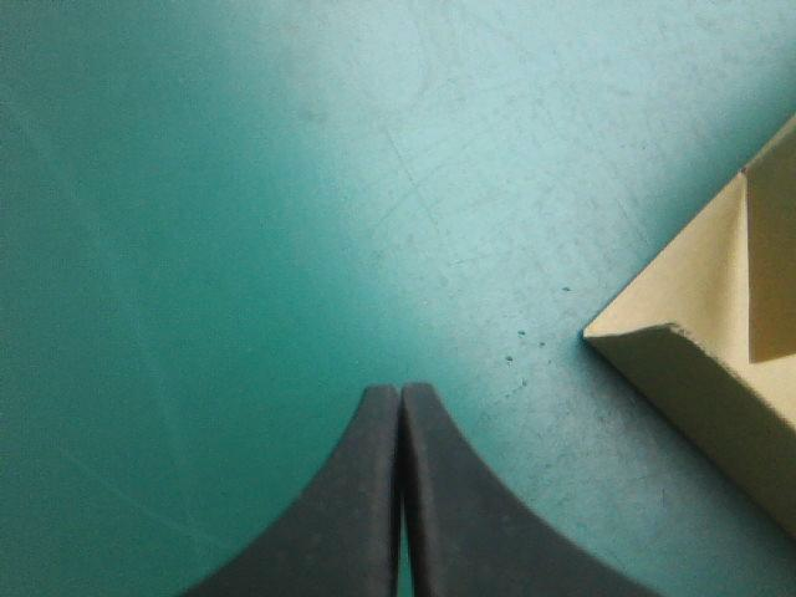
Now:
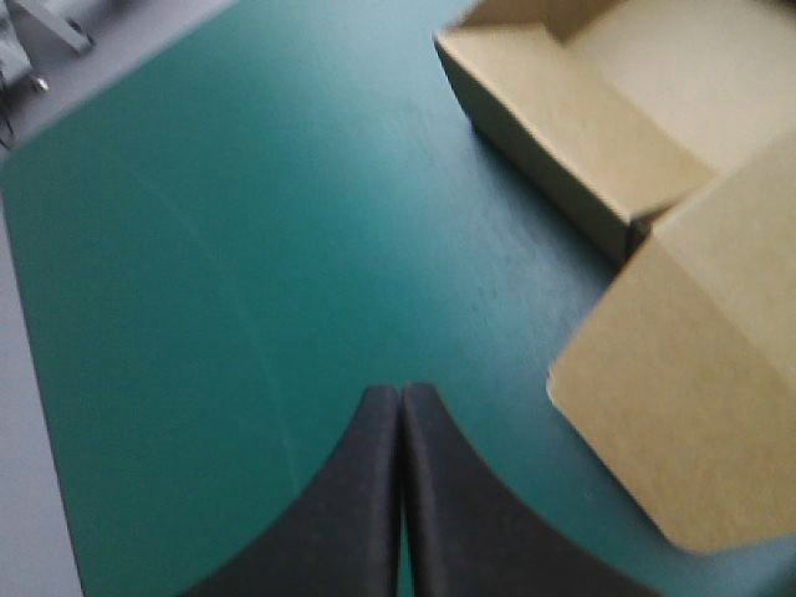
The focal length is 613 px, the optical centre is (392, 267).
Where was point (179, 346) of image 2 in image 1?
[23, 363]
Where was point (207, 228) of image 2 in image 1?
[81, 166]
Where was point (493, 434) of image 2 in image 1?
hidden
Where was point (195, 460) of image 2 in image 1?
[47, 559]
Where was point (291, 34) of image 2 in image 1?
out of view
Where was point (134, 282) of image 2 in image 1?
out of view
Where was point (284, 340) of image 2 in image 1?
[211, 380]
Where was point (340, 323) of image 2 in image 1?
[306, 368]
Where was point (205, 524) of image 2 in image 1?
out of view
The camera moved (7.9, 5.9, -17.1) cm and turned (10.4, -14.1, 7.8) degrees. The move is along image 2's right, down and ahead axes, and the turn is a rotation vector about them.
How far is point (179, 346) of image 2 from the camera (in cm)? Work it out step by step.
In image 1: (23, 363)
Lens distortion: small
With the camera's turn undone = (23, 363) rotated by (-10.4, 14.1, -7.8) degrees = (215, 503)
Parallax in y = 503 - 346 = 157 px
Pixels from centre = 503 - 267 = 236 px
Depth = (focal length * move down - pixels from centre * move ahead) / parallax = (613 * 5.9 - 236 * (-17.1)) / 157 = (3616.7 - (-4035.6)) / 157 = 7652.3 / 157 = 48.7 cm
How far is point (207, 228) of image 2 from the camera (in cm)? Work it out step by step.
In image 1: (81, 166)
Lens distortion: small
With the camera's turn undone = (81, 166) rotated by (-10.4, 14.1, -7.8) degrees = (252, 311)
Parallax in y = 311 - 228 = 83 px
Pixels from centre = 311 - 267 = 44 px
Depth = (focal length * move down - pixels from centre * move ahead) / parallax = (613 * 5.9 - 44 * (-17.1)) / 83 = (3616.7 - (-752.4)) / 83 = 4369.1 / 83 = 52.6 cm
